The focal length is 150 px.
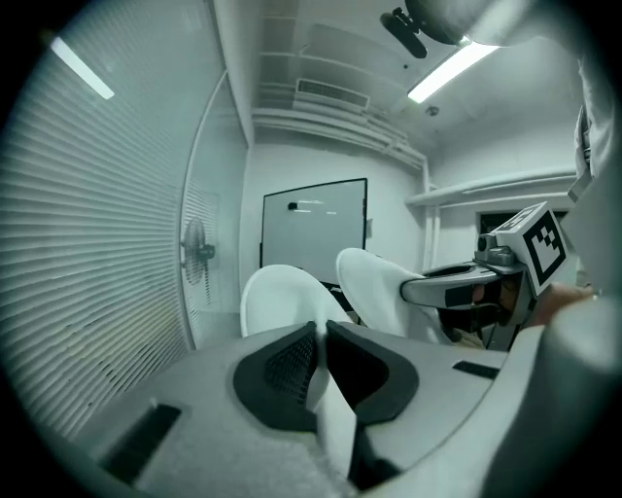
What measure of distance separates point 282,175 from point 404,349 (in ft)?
7.366

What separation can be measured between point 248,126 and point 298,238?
1.471 m

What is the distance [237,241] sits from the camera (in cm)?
157.3

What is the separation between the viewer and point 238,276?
1.638m

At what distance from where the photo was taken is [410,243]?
245.1cm

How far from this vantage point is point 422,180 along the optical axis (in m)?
2.230

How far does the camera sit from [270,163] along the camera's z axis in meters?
1.899

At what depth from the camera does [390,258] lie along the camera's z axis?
236.0cm

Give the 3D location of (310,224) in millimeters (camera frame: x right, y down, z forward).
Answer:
(-24, -229, 1293)

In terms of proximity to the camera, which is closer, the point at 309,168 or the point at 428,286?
the point at 428,286

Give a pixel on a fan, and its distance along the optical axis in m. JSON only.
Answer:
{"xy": [196, 254], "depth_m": 0.737}

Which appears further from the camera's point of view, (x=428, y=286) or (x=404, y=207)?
(x=404, y=207)

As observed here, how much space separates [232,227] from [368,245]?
193.3 centimetres

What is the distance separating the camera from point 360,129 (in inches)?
64.40

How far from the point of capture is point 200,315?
0.737m

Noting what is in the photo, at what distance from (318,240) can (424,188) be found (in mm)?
2286

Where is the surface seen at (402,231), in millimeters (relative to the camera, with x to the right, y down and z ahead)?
(1615, -323, 2402)

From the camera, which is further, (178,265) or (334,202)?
(334,202)
